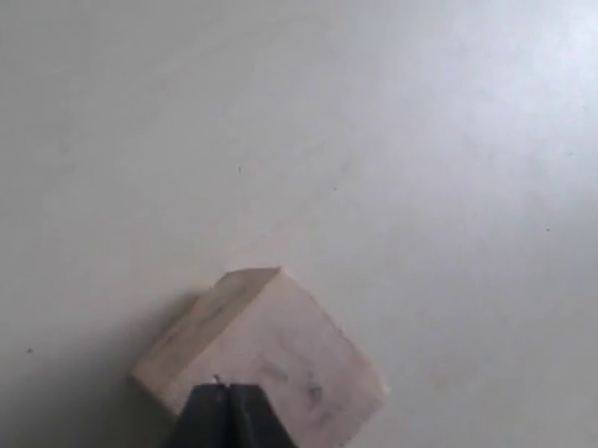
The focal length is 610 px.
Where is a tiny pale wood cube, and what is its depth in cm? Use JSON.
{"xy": [257, 330], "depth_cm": 13.5}
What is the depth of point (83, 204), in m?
0.16
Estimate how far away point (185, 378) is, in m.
0.13
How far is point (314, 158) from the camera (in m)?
0.20
